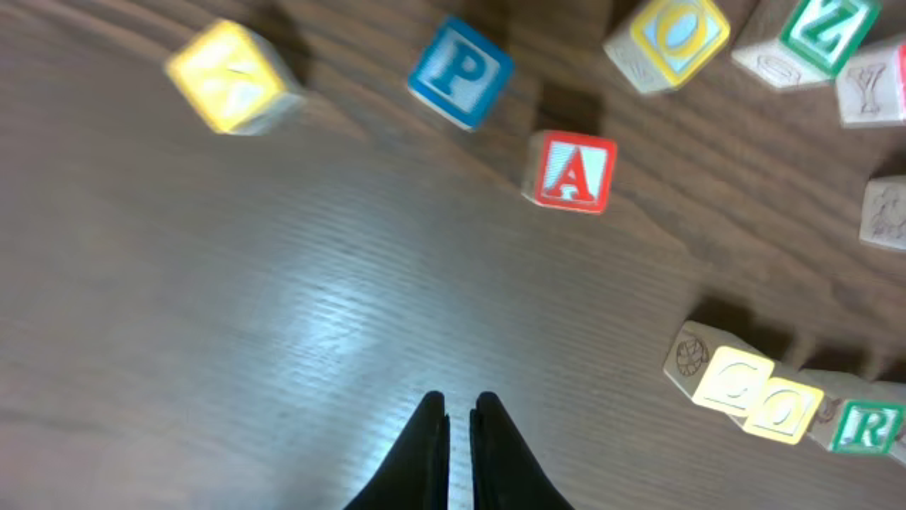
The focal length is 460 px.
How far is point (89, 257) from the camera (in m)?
0.212
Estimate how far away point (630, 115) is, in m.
0.206
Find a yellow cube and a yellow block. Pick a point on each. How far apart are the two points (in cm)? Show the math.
Yellow cube: at (228, 71), depth ≈ 16.8 cm
Yellow block: at (738, 374), depth ≈ 20.6 cm
Offset across the image ≈ 24.3 cm
Depth offset = 20.6 − 16.8 = 3.8 cm
Distance = √(offset across the image² + depth offset²) = √(24.3² + 3.8²) = 24.6 cm
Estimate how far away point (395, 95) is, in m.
0.201
